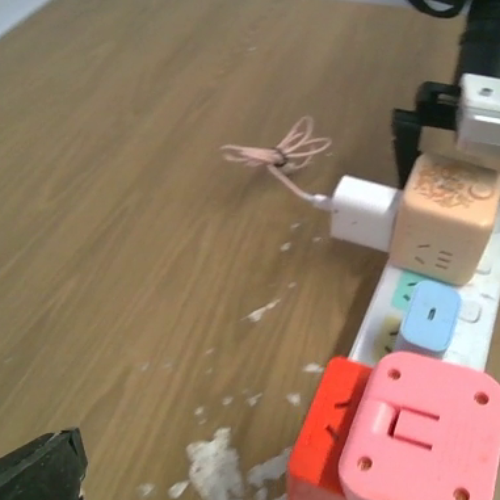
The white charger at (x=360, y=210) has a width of 45mm.
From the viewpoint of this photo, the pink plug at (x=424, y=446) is 195mm away.
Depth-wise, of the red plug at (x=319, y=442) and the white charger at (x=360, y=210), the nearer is the red plug.
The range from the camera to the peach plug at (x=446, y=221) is 301mm.
